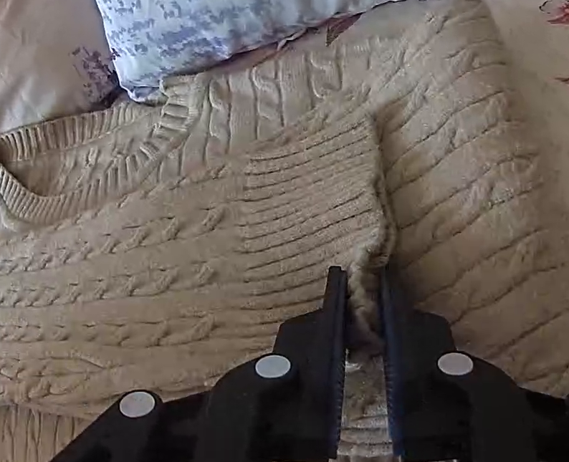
**What's the depth to the spot at x=252, y=219?**
15.5 cm

**Give the depth of the spot at x=34, y=8 relative to the camera.**
23.0 cm

**Compared with the spot at x=88, y=324, is the spot at x=31, y=253 farther from the camera? (yes/no)**
yes

**Work out how far the spot at x=507, y=44 is from the spot at x=34, y=8.**
28.0 cm

**Judge whether the spot at x=26, y=143 lies more than 50 cm away from the camera. (yes/no)**
no

**How far does the camera sit from the spot at x=46, y=222?**
24.9 cm

